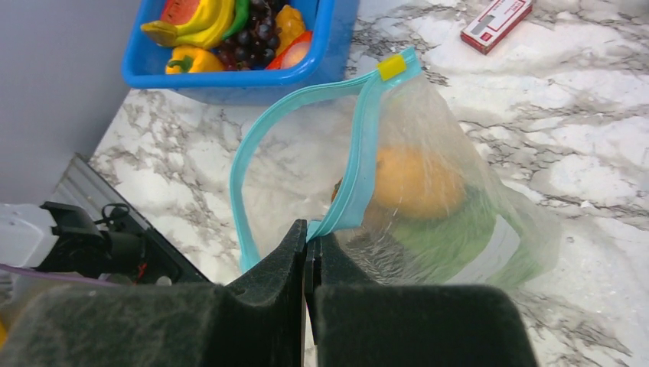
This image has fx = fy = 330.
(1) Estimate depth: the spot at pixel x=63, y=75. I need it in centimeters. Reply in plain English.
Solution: Looking through the camera, the spot at pixel x=63, y=75 is about 58.3 cm away.
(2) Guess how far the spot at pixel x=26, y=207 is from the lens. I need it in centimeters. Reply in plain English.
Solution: The estimated depth of the spot at pixel x=26, y=207 from the camera is 39.3 cm.
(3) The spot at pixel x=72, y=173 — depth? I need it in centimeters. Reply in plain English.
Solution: The spot at pixel x=72, y=173 sits 65.3 cm from the camera.
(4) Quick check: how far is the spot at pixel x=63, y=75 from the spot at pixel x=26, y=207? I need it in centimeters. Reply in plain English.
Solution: The 3D distance between the spot at pixel x=63, y=75 and the spot at pixel x=26, y=207 comes to 31.2 cm.
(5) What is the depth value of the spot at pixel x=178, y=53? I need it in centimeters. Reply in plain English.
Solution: In this image, the depth of the spot at pixel x=178, y=53 is roughly 46.9 cm.
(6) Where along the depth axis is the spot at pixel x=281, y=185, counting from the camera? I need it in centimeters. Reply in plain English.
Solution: In this image, the depth of the spot at pixel x=281, y=185 is roughly 45.4 cm.
